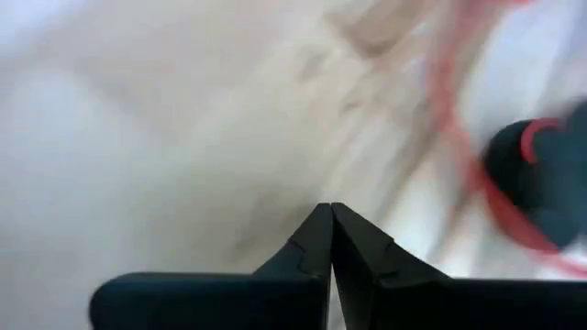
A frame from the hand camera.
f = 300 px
1. Report the depth value at the surface at [491, 72].
0.154 metres
2. What's the difference between how far the surface at [442, 71] is and how far the surface at [54, 216] is from the camera?
0.061 metres
3. How much distance separates the camera from the surface at [241, 19]?
0.109 metres
4. How far off is the surface at [274, 139] from whoever took this picture?
0.108 metres
5. What is the depth value of the surface at [310, 137]?
0.113 metres
6. what is distance between the surface at [54, 216] and the surface at [228, 146]
0.053 metres
7. distance camera the surface at [228, 146]
0.101 metres
8. How long would a straight line from the surface at [442, 71] to the surface at [241, 19] be?
0.097 metres
